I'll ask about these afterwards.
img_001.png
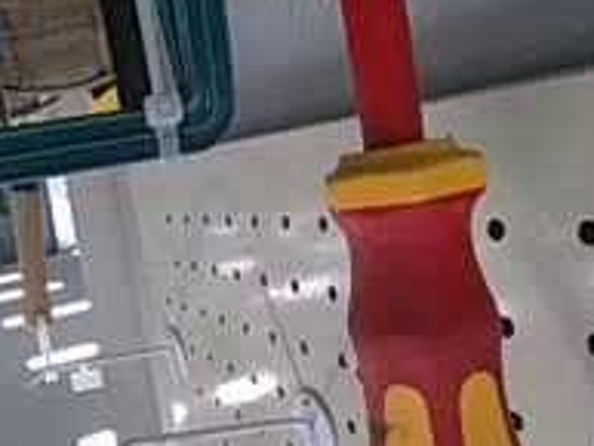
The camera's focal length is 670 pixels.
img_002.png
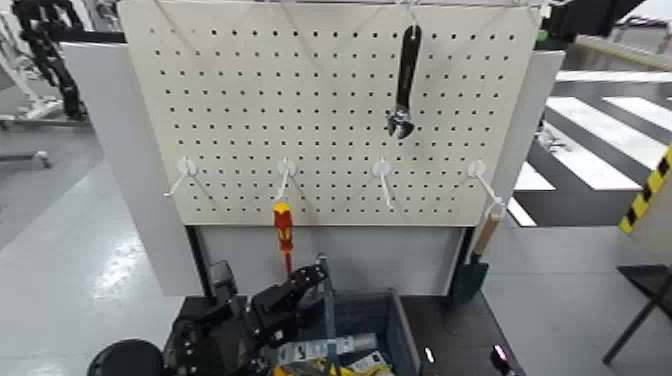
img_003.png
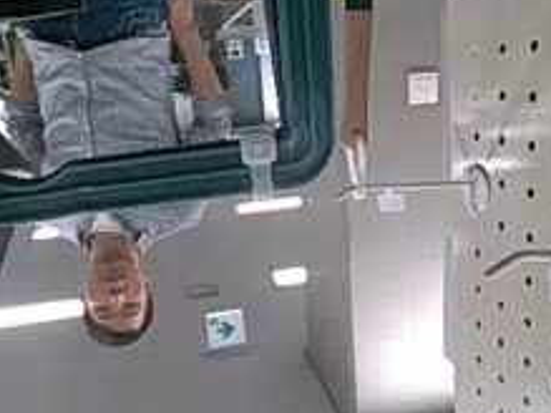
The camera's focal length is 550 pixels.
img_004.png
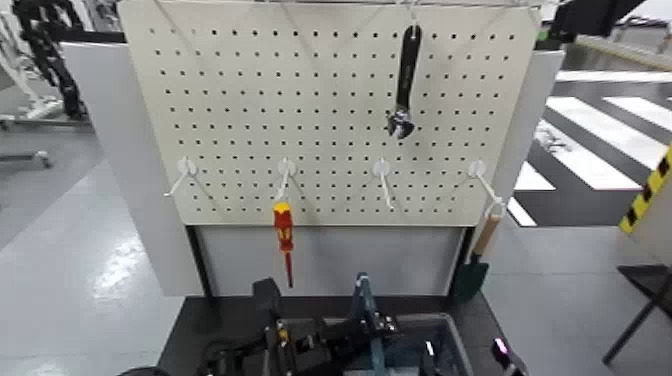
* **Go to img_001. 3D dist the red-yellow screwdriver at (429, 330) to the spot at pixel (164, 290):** 37.6 cm
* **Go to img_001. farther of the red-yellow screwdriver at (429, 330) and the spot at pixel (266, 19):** the spot at pixel (266, 19)
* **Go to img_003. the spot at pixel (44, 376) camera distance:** 320.1 cm
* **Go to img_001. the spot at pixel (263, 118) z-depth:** 36.3 cm
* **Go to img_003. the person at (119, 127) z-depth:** 139.8 cm
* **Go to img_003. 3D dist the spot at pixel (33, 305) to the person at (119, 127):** 265.1 cm
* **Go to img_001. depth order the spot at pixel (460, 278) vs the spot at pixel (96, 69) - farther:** the spot at pixel (96, 69)
